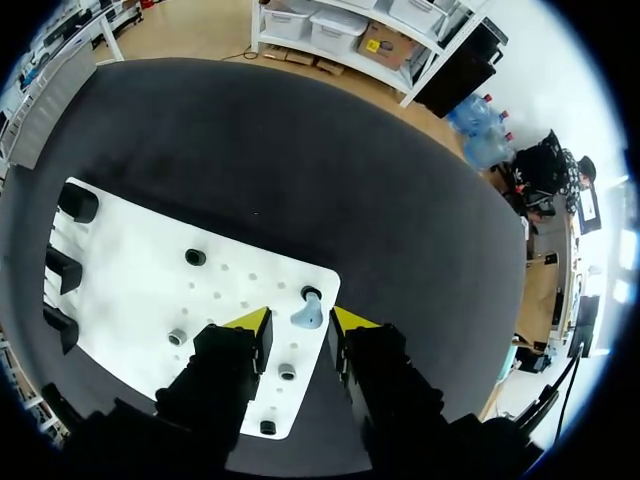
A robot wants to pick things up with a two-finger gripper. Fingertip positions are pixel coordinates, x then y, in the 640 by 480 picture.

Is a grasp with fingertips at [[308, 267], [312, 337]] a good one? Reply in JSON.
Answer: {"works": true}

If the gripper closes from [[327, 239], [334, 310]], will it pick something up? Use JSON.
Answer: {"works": false, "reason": "slips"}

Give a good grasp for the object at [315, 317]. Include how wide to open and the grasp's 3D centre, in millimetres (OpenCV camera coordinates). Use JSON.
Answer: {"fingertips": [[280, 290], [329, 316]], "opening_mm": 36, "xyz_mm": [-1, 45, 128]}

